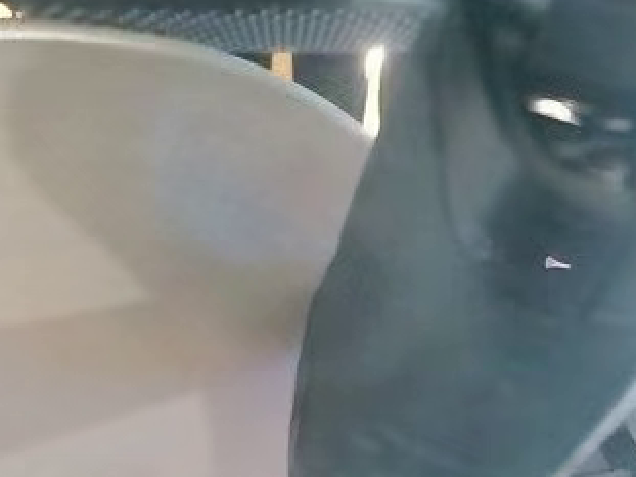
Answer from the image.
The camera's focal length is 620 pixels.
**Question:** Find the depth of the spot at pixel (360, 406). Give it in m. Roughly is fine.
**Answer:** 0.06

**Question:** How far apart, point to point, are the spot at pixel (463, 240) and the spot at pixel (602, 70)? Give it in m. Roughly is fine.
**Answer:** 0.02

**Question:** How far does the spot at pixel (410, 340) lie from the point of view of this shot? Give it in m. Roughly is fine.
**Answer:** 0.06

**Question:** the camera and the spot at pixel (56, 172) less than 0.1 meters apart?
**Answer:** yes

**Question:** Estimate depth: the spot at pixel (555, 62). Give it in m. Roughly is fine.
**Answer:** 0.05

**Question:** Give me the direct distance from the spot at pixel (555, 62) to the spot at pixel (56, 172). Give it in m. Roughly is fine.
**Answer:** 0.05

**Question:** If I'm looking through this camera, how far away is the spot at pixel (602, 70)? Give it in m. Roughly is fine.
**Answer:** 0.05

